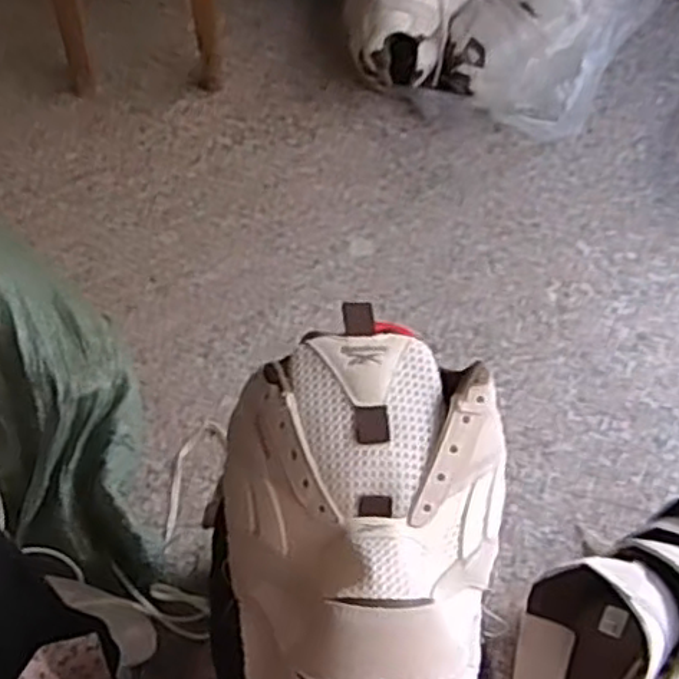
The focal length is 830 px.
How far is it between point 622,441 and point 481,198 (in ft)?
1.256

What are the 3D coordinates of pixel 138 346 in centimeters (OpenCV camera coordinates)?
(-24.4, 1.0, 100.1)

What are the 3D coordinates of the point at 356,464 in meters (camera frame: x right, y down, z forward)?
(0.008, 0.059, 0.388)

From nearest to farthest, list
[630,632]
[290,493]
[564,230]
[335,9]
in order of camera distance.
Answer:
[290,493]
[630,632]
[564,230]
[335,9]

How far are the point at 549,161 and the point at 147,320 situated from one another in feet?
1.945

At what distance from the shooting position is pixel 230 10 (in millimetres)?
1365

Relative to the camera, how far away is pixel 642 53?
1.348m

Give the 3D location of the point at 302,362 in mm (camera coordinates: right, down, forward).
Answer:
(-19, 12, 418)

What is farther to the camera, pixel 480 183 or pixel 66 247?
pixel 480 183

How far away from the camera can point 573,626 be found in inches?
31.91

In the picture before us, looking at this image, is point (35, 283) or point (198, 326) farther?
point (198, 326)

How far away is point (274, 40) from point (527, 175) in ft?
1.437

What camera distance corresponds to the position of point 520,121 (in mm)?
1258

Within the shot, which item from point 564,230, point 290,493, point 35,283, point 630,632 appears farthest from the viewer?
point 564,230

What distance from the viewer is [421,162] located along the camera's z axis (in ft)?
3.939

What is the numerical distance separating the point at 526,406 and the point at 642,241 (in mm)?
308

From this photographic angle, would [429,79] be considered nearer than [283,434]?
No

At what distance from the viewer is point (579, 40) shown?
119.1 centimetres

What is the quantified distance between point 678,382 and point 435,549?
0.729 meters

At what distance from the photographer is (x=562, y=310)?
3.526 feet

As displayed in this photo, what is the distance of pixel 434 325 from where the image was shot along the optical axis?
1.047 m

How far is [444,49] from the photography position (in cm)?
123.0

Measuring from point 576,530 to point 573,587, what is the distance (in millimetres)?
100
